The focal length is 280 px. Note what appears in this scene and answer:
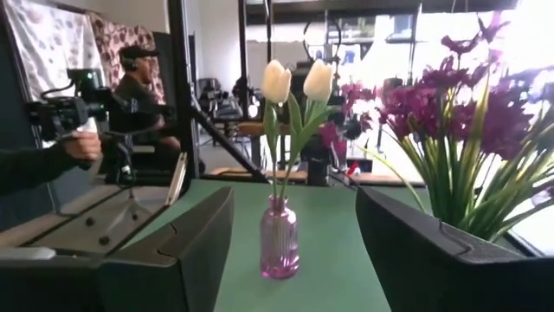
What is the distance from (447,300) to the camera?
0.199ft

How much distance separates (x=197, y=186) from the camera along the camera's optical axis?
33.79 inches

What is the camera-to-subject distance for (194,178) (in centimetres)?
81.7

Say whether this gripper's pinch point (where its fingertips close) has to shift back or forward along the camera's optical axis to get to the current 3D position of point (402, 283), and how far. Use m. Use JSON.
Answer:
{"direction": "back", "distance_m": 0.032}

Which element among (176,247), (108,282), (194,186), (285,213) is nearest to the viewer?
(108,282)

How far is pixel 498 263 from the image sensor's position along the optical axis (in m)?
0.052

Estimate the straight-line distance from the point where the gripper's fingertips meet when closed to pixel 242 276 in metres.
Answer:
0.450

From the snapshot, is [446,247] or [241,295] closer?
[446,247]

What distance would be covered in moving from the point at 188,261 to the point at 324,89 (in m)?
0.333

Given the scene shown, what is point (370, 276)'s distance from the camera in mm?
507

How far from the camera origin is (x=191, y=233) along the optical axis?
6.8 centimetres

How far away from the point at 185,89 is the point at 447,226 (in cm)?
76.1

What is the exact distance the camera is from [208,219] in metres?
0.076

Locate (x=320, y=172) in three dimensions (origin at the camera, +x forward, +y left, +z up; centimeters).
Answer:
(77.8, -12.3, -5.2)

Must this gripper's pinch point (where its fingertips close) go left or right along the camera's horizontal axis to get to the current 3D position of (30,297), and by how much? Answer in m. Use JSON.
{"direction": "left", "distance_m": 0.040}

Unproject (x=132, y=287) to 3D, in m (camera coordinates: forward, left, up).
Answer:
(0.041, 0.021, -0.020)

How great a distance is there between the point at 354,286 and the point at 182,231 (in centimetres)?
48.8

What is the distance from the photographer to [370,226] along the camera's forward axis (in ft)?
0.308

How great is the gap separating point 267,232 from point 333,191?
1.629 feet

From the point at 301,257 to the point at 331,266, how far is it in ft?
0.203

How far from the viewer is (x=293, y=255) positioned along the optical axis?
45.6 cm

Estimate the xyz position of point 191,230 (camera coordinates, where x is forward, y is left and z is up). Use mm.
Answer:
(70, 21, -19)

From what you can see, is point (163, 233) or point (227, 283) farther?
point (227, 283)

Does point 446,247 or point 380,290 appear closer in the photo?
point 446,247

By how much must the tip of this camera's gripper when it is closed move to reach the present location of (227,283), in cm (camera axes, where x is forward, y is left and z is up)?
(37.5, 9.5, -20.7)

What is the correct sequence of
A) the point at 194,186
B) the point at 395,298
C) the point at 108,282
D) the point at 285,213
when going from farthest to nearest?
the point at 194,186 > the point at 285,213 > the point at 395,298 > the point at 108,282

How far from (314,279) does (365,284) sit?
8.8 centimetres
